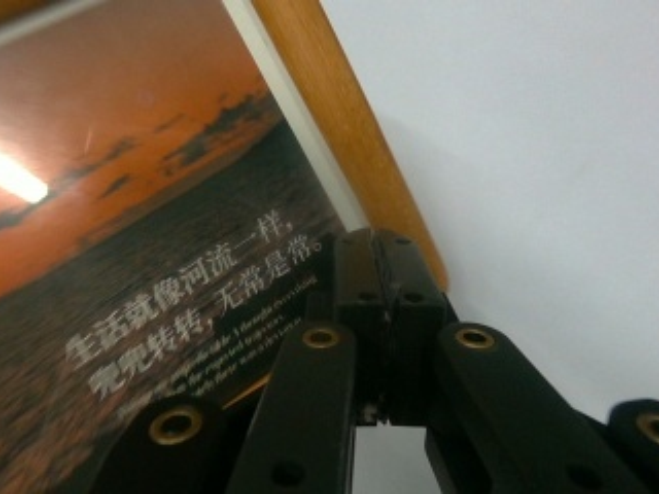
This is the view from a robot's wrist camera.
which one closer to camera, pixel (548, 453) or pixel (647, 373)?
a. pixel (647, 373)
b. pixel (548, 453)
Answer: b. pixel (548, 453)
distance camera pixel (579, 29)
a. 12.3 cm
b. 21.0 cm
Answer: b. 21.0 cm
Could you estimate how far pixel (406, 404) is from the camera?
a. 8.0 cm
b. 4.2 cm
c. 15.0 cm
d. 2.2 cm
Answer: a. 8.0 cm
